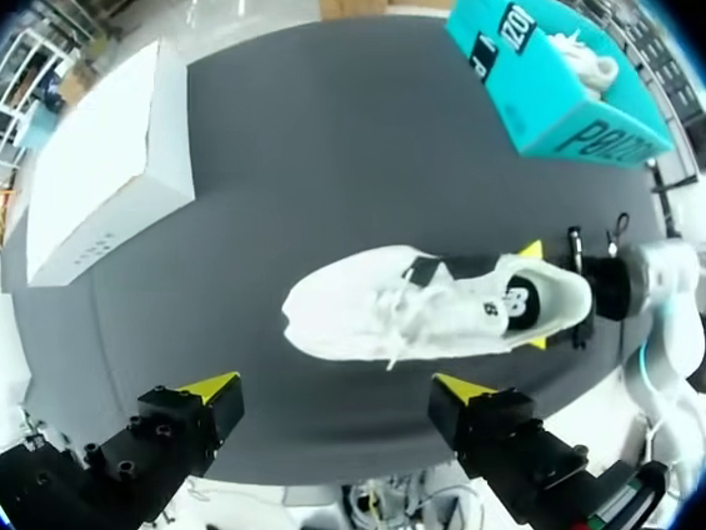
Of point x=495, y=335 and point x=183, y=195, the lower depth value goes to point x=495, y=335.
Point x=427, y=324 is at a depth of 19 centimetres.
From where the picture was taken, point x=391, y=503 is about 75 centimetres away.
